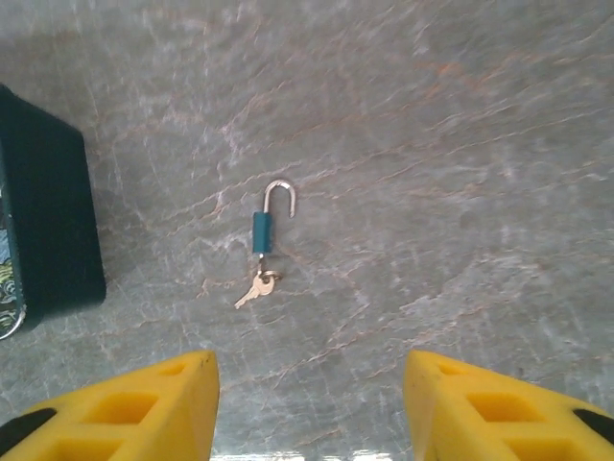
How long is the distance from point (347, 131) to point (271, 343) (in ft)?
0.49

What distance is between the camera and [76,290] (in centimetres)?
21.0

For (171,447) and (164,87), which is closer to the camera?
(171,447)

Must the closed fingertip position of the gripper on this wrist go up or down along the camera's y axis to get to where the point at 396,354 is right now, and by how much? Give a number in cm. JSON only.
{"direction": "down", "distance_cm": 4.7}

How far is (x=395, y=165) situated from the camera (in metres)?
0.25

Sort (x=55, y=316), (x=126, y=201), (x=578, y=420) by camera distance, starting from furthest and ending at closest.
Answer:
(x=126, y=201), (x=55, y=316), (x=578, y=420)

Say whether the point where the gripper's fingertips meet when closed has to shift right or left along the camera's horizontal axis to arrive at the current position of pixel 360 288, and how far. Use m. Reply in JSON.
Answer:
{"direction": "right", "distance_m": 0.032}

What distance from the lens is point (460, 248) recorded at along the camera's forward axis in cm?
24.7

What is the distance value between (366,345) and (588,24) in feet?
0.88

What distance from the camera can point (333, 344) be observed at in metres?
0.24

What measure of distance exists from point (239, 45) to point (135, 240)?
14.8 centimetres

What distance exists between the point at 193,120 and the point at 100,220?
90mm

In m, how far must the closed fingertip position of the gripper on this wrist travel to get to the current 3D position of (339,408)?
0.17

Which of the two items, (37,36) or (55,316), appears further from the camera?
(37,36)

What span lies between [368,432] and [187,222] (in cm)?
18.0

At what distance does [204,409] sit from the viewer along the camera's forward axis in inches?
3.23

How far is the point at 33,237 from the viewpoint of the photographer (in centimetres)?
18.3

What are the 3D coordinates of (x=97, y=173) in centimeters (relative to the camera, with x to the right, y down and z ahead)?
(-14.2, -3.6, 24.8)

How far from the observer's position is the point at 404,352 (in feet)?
0.80

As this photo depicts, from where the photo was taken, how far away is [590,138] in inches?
9.96

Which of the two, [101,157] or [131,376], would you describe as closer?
[131,376]

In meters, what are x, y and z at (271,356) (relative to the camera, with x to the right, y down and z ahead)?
(-0.025, 0.084, 0.242)

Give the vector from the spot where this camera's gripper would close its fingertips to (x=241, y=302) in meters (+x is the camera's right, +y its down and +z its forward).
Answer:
(-0.045, 0.013, 0.149)

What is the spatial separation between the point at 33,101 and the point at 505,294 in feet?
1.12

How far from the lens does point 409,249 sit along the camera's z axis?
0.25m

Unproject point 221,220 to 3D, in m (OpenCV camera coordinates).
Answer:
(-0.059, -0.005, 0.247)

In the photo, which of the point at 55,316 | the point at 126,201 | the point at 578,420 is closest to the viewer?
the point at 578,420
